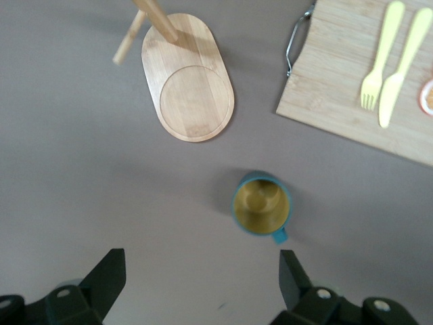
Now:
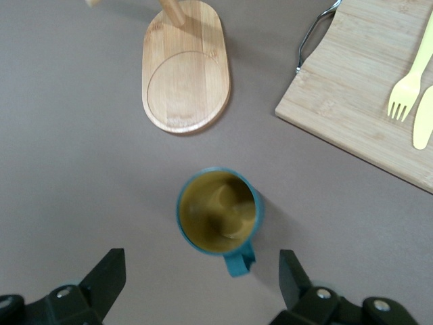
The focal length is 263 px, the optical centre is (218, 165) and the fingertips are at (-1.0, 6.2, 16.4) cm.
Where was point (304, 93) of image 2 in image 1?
[297, 94]
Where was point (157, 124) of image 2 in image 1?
[178, 136]
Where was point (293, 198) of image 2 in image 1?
[301, 175]
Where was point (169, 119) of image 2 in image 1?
[188, 131]
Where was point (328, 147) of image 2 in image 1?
[320, 132]
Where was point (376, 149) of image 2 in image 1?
[355, 131]
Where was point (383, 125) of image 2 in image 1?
[358, 112]
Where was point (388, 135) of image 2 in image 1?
[362, 119]
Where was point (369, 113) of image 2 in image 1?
[347, 104]
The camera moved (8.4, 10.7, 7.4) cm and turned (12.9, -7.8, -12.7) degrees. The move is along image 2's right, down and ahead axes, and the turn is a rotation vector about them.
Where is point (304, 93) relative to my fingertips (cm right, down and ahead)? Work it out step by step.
Match in image 1: (297, 94)
Lens distortion: small
Without the rotation = (297, 94) rotated by (-12.9, 7.8, 12.7) degrees = (343, 176)
Parallax in y = 176 − 93 = 83 px
Pixels from centre = 176 − 165 = 11 px
Depth = (focal length × move down − pixels from centre × move ahead) / parallax = (263 × 10.7 − 11 × 7.4) / 83 = (2814.1 − 81.4) / 83 = 2732.7 / 83 = 32.9 cm
Right of the camera = (x − centre x) × depth / focal length = (304 − 218) × 32.9 / 263 = 10.8 cm
Down from the camera = (y − centre y) × depth / focal length = (93 − 165) × 32.9 / 263 = -9.0 cm
From the fingertips = (right, down, depth) − fingertips = (10.8, -9.0, 32.9) − (-1.0, 6.2, 16.4) = (11.8, -15.2, 16.5) cm
If I closed now, would that point be between the fingertips? no
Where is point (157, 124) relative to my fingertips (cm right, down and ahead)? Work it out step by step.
Match in image 1: (178, 136)
Lens distortion: small
Without the rotation = (178, 136) rotated by (-12.9, 7.8, 12.7) degrees = (215, 191)
Parallax in y = 191 − 124 = 67 px
Pixels from centre = 191 − 165 = 26 px
Depth = (focal length × move down − pixels from centre × move ahead) / parallax = (263 × 10.7 − 26 × 7.4) / 67 = (2814.1 − 192.4) / 67 = 2621.7 / 67 = 39.1 cm
Right of the camera = (x − centre x) × depth / focal length = (157 − 218) × 39.1 / 263 = -9.1 cm
Down from the camera = (y − centre y) × depth / focal length = (124 − 165) × 39.1 / 263 = -6.1 cm
From the fingertips = (right, down, depth) − fingertips = (-9.1, -6.1, 39.1) − (-1.0, 6.2, 16.4) = (-8.1, -12.3, 22.7) cm
If I closed now, would that point be between the fingertips? no
